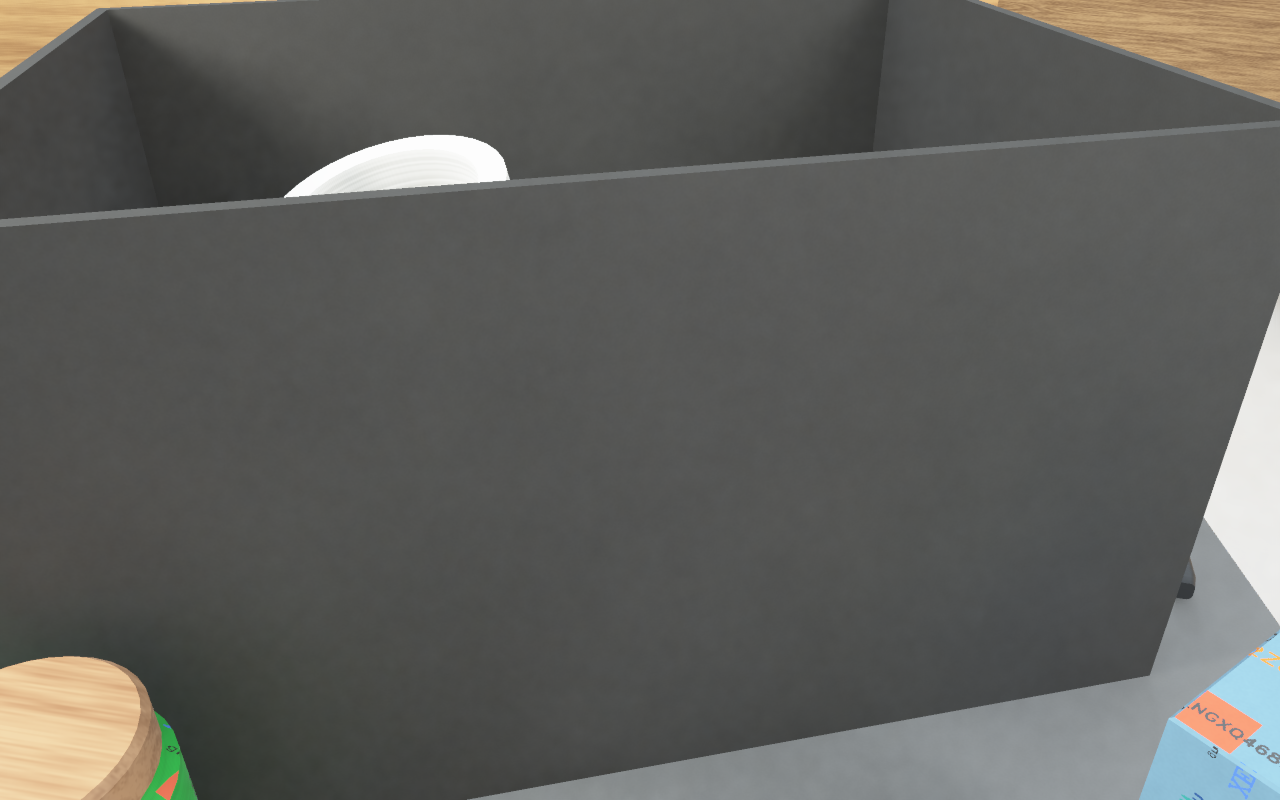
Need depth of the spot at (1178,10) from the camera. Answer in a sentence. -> The distance from the camera to the spot at (1178,10) is 3034 mm.
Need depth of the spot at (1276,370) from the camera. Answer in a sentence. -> The distance from the camera to the spot at (1276,370) is 2516 mm.
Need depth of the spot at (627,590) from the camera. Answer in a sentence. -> The distance from the camera to the spot at (627,590) is 324 mm.
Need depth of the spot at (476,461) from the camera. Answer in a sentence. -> The distance from the camera to the spot at (476,461) is 288 mm.
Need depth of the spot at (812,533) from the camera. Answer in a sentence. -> The distance from the camera to the spot at (812,533) is 329 mm.
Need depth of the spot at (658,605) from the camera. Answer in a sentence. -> The distance from the camera to the spot at (658,605) is 330 mm.
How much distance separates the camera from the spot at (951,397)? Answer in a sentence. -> Seen from the camera, the spot at (951,397) lies at a depth of 313 mm.
